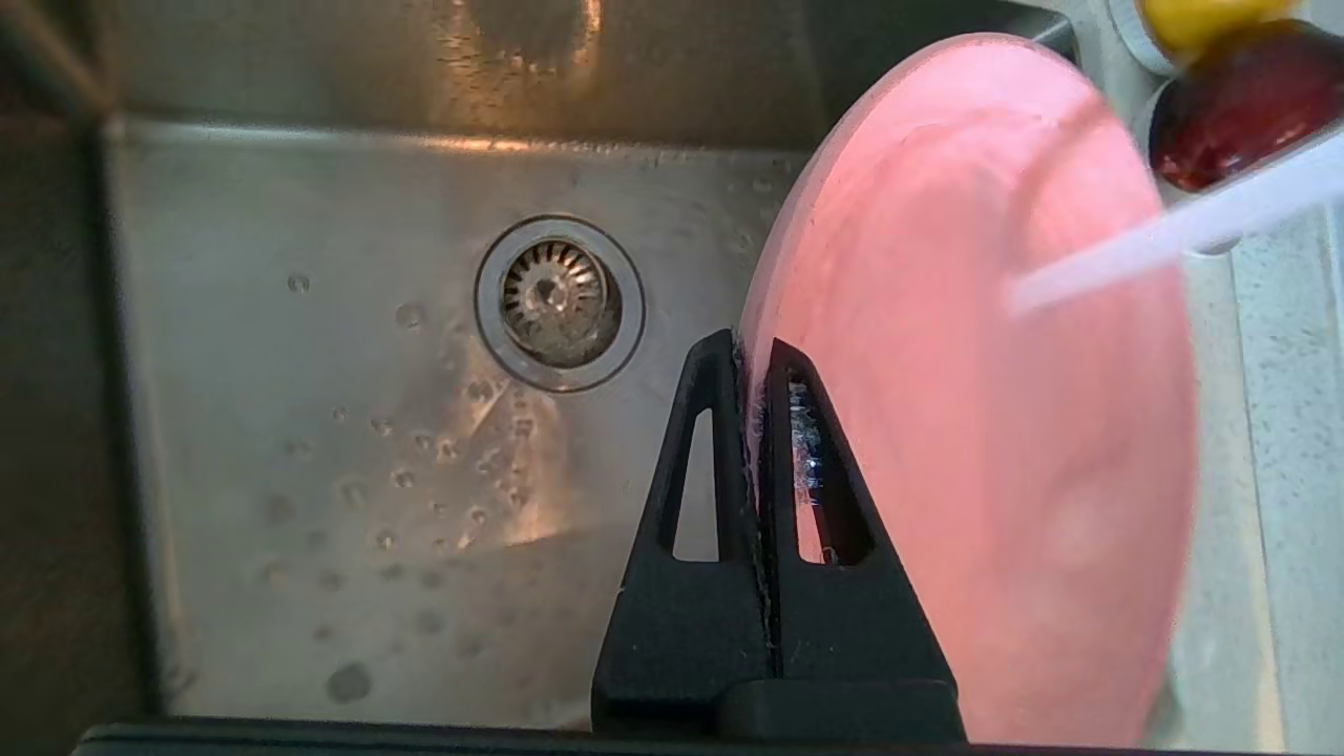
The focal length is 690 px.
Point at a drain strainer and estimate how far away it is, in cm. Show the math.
Position in the image: (558, 285)
Edges: (497, 241), (621, 365)
Size in the image = √((621 − 497)² + (365 − 241)²) = 175 px
Physical size ≈ 11.1 cm
Distance = focal length × physical size ÷ size in the image = 690 × 11.1 ÷ 175 = 43.8 cm
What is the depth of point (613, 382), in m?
0.454
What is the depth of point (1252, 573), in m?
0.400
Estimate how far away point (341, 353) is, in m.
0.375
